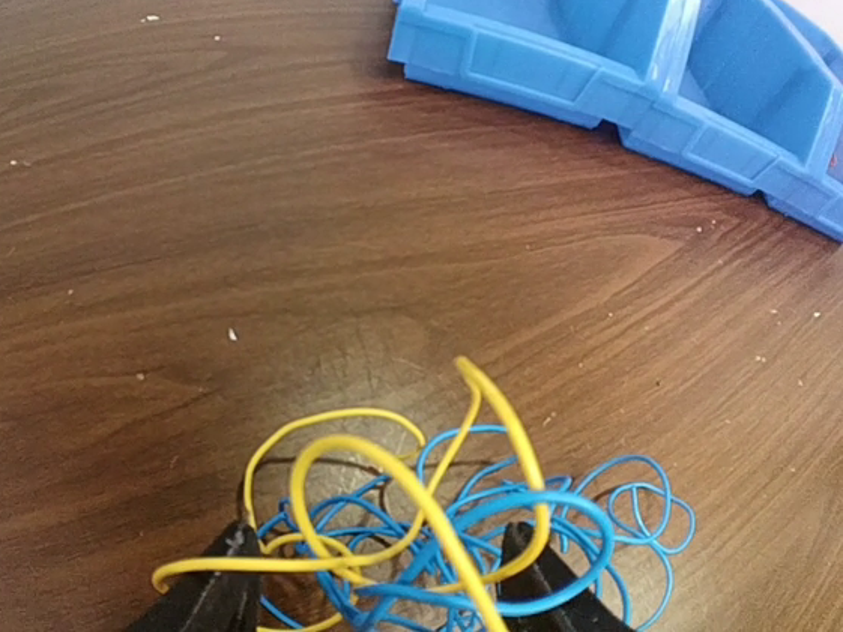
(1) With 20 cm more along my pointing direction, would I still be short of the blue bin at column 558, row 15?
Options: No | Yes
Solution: Yes
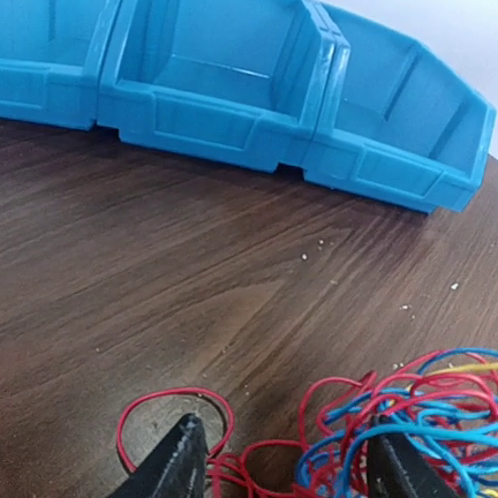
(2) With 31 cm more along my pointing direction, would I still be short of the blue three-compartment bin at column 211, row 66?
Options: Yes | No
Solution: Yes
